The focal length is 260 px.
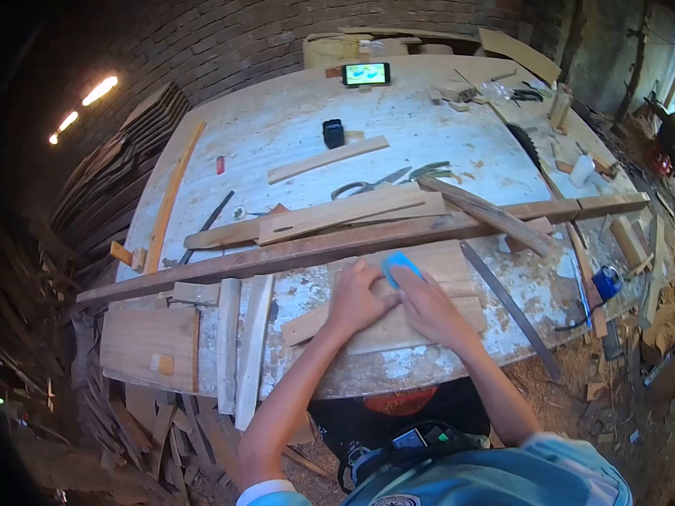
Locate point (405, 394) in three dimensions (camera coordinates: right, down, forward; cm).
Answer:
(29.2, 63.8, 101.3)

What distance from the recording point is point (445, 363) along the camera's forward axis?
347 millimetres

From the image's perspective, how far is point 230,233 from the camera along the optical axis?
20.20 inches

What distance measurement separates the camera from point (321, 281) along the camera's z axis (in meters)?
0.46

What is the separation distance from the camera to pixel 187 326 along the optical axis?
461 millimetres

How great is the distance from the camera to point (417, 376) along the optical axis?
349 mm

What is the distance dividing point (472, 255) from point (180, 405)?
1423 millimetres

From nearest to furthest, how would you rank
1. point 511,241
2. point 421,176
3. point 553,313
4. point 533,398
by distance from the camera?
point 553,313, point 511,241, point 421,176, point 533,398

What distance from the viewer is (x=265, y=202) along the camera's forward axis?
0.58 metres

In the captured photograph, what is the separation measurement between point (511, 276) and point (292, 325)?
38.8cm

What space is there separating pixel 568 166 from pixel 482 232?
0.40m

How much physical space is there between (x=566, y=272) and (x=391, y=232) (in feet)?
1.19

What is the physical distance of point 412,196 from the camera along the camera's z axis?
1.420 ft

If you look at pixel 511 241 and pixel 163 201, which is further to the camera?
pixel 163 201

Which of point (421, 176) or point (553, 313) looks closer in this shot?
point (553, 313)

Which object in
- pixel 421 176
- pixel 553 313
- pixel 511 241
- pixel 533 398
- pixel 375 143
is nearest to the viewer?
pixel 553 313

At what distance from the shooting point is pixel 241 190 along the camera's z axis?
62.2 cm

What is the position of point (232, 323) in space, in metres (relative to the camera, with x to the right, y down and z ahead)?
(-0.199, 0.129, 0.446)

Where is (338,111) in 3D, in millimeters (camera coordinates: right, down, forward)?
(-7, -435, 715)

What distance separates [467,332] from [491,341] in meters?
0.09

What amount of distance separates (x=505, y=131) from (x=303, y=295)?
69.2cm

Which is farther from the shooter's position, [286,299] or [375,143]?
[375,143]

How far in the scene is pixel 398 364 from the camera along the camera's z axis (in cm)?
36.5
